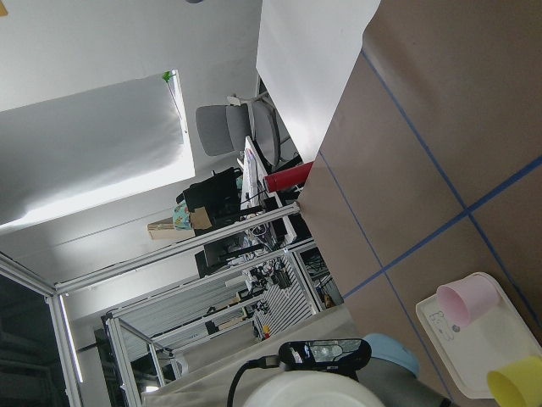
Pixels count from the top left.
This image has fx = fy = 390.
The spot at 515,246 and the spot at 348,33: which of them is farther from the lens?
It would be the spot at 348,33.

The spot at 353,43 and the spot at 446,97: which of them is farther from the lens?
It would be the spot at 353,43.

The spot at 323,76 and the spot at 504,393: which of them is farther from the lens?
It would be the spot at 323,76.

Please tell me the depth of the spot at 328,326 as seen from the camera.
Maybe 188 centimeters.

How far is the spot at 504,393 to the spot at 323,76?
Around 95 centimeters, point to point.

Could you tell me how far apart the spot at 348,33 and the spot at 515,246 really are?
Around 69 centimeters, point to point.

